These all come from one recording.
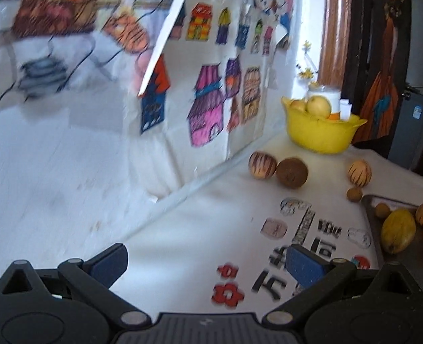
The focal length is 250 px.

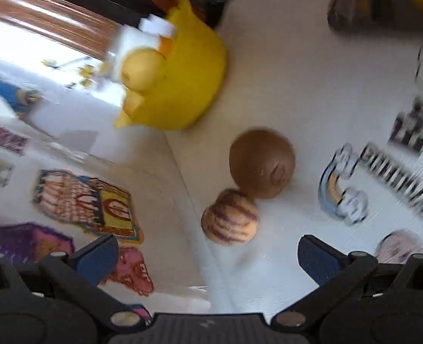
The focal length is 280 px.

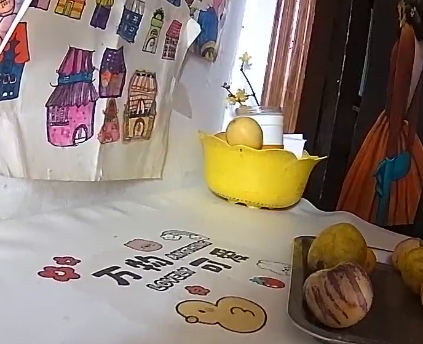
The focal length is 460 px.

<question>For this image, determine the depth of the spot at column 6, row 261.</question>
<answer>Approx. 32.0 cm.</answer>
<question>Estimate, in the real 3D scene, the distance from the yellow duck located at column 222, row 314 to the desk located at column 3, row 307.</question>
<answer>Approx. 14.6 cm.</answer>
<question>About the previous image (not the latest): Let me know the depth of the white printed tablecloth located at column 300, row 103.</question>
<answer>Approx. 24.3 cm.</answer>
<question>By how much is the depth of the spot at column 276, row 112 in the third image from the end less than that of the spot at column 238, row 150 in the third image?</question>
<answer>9.5 cm.</answer>
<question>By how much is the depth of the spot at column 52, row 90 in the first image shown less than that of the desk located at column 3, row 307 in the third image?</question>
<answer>9.6 cm.</answer>
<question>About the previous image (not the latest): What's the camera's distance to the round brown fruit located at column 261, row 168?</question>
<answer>Approx. 20.8 cm.</answer>
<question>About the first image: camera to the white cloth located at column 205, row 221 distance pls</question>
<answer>Approx. 31.6 cm.</answer>
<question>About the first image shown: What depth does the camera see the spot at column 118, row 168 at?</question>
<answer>Approx. 23.9 cm.</answer>
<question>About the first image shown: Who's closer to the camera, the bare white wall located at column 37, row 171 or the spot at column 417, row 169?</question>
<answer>The bare white wall located at column 37, row 171.</answer>
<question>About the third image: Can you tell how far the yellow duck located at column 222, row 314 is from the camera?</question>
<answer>Approx. 30.3 cm.</answer>
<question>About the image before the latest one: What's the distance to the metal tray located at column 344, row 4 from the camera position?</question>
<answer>Approx. 20.9 cm.</answer>
